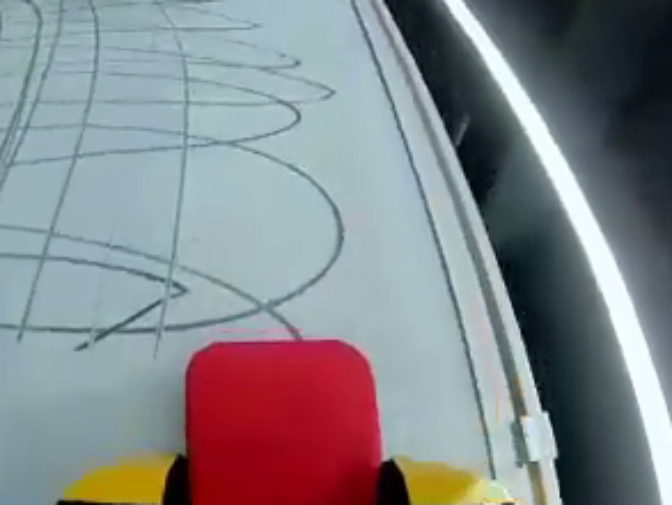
Question: Depth reading at pixel column 122, row 331? Report lengths in mm. Just the number.
Answer: 139

Question: I'd like the distance from the camera to pixel column 336, row 131. Report lengths in mm. Just the number.
Answer: 208

Question: Where along the depth axis is pixel column 17, row 244, counting from the camera? Report lengths in mm. Just the number.
Answer: 150

Question: is pixel column 361, row 501 nearer to camera compared to pixel column 372, row 239
Answer: yes

Question: Estimate the camera's range to pixel column 129, row 159. Report lengths in mm. Just the number.
Answer: 182

Question: distance camera pixel column 400, row 467
Report lengths in mm. Just the number.
Answer: 100

